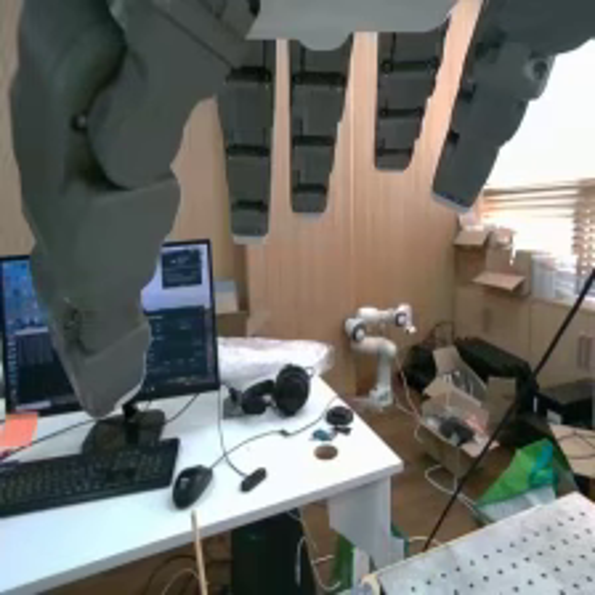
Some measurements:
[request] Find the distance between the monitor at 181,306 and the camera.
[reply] about 99.8 centimeters
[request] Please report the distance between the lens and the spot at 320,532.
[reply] about 175.4 centimeters
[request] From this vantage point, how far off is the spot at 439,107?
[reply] about 304.3 centimeters
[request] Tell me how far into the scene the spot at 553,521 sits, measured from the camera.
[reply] about 56.4 centimeters
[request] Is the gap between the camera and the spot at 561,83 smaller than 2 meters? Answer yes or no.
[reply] no
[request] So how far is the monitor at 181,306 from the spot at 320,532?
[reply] about 120.5 centimeters
